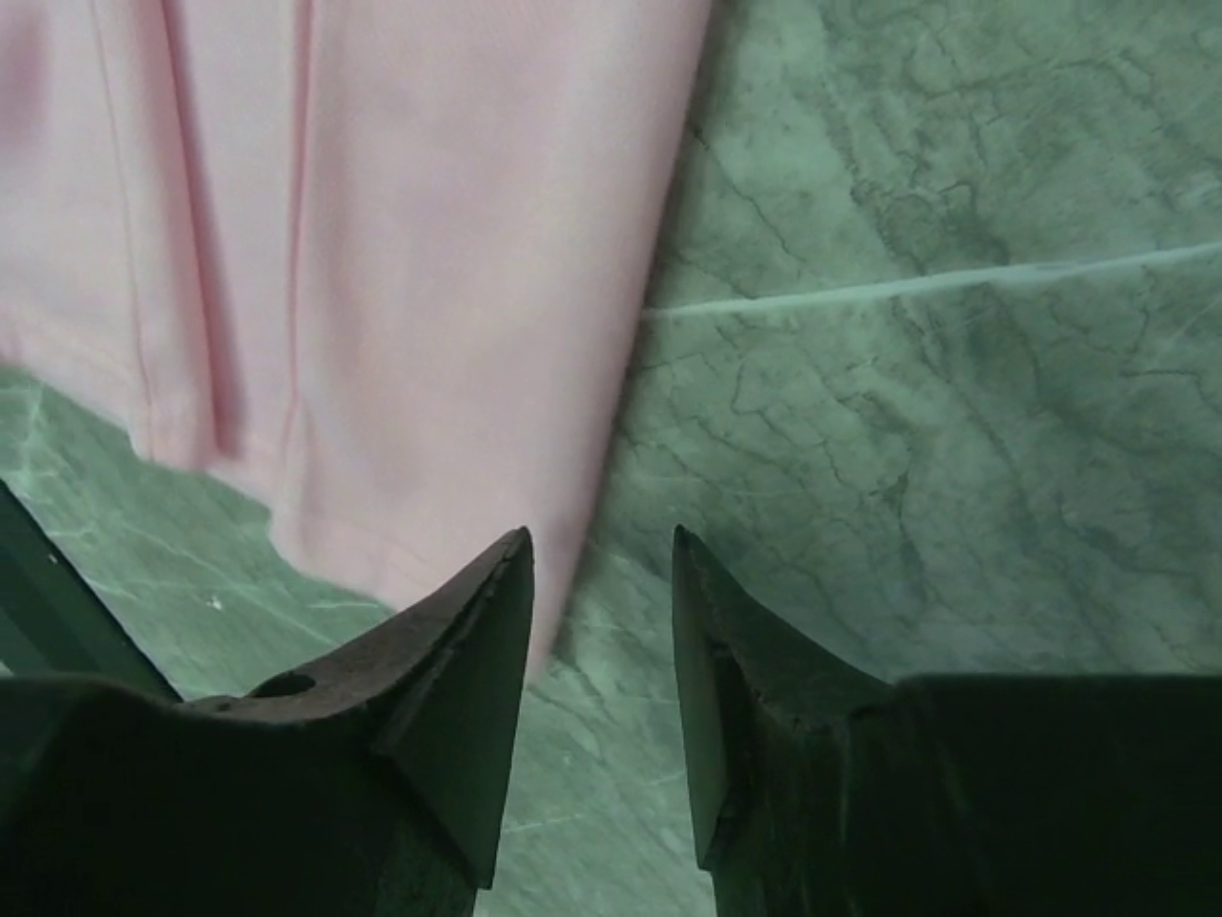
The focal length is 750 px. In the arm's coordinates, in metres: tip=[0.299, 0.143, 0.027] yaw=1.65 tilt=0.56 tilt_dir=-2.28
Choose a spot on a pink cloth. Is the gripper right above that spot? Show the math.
Pink cloth: at (329, 243)
Where the gripper would land: (631, 509)
Error right in the picture ≈ -0.067 m
Error up in the picture ≈ 0.051 m
Picture right, in the arm's axes = (cos(yaw), sin(yaw)) = (cos(1.65), sin(1.65)) = (-0.079, 0.997)
Picture up, in the arm's axes = (-sin(yaw), cos(yaw)) = (-0.997, -0.079)
Move = error right × picture right + error up × picture up = -0.067 × (-0.079, 0.997) + 0.051 × (-0.997, -0.079) = (-0.046, -0.071) m
New position = tip + move = (0.299, 0.143) + (-0.046, -0.071) = (0.253, 0.072) m
Distance to move = √((-0.046)² + (-0.071)²) = 0.085 m
Lined up (within 0.02 m)? 0.085 ≥ 0.02, so no
